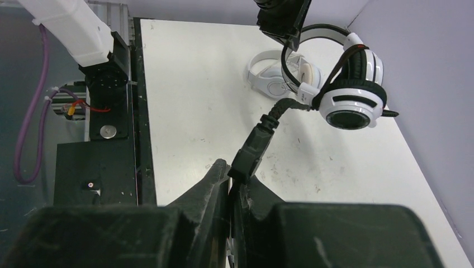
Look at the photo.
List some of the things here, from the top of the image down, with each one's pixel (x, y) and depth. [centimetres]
1. white headphones: [270, 81], 58.9 cm
2. white headphones: [352, 96], 36.2 cm

